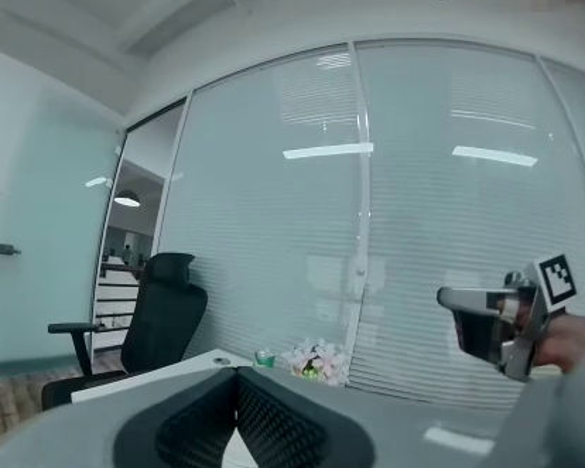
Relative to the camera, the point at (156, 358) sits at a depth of 70.4 cm.
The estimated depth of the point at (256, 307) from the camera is 86.0 cm.
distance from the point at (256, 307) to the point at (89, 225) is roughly 171.9 cm
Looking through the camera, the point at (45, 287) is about 92.3 cm away.
